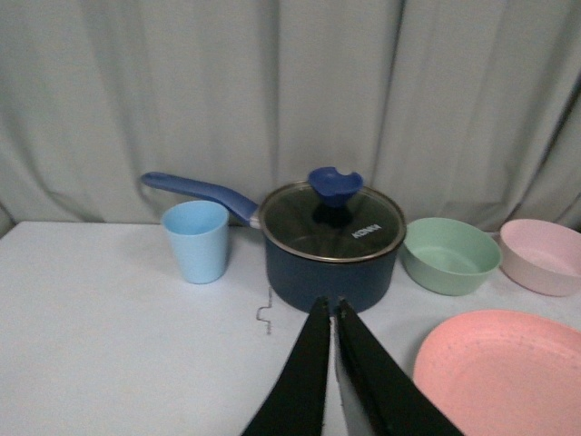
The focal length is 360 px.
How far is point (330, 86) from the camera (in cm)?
41.5
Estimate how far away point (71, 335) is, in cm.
39.2
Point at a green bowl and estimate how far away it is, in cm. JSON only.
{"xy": [448, 256], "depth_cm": 51.0}
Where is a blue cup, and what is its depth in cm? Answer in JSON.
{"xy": [196, 224], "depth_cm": 46.6}
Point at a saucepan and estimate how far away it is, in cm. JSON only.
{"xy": [329, 209], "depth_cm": 42.7}
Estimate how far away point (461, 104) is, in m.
0.42
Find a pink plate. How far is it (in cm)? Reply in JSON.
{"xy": [499, 370], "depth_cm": 35.4}
